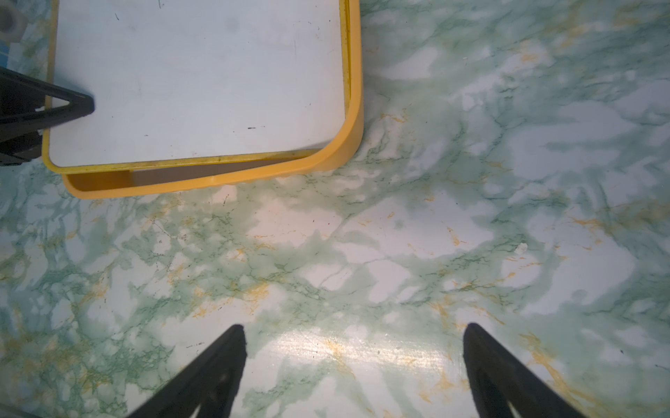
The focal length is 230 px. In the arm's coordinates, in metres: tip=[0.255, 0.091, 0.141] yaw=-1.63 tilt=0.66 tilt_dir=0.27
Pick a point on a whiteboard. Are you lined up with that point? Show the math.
Whiteboard: pixel (206, 77)
Spot straight below the gripper: (381, 284)
Offset right in the picture: about -0.131 m
Offset up in the picture: about 0.162 m
Picture right, in the arm's axes = (cos(yaw), sin(yaw)) = (cos(-1.63), sin(-1.63)) = (-0.059, -0.998)
Picture up, in the arm's axes = (-sin(yaw), cos(yaw)) = (0.998, -0.059)
Move = offset right * picture right + offset up * picture up = -0.131 * (-0.059, -0.998) + 0.162 * (0.998, -0.059) = (0.169, 0.121) m
New position = tip + move = (0.255, 0.091) + (0.169, 0.121) = (0.424, 0.212) m
Distance to move = sqrt(0.169^2 + 0.121^2) = 0.208 m
Lined up (within 0.02 m)? 0.208 >= 0.02, so no
